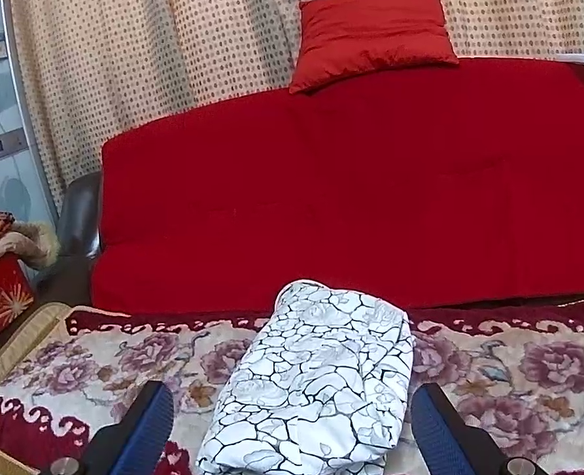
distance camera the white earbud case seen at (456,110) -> The camera can't see the white earbud case from here.
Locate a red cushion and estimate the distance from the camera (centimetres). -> (373,35), 91.5 cm
